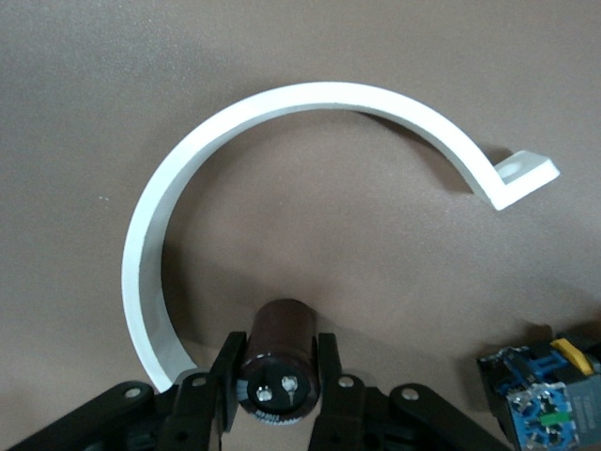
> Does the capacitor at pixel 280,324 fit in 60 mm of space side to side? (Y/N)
Y.
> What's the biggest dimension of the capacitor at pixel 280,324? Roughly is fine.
50 mm.
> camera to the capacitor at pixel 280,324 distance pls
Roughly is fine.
145 mm.
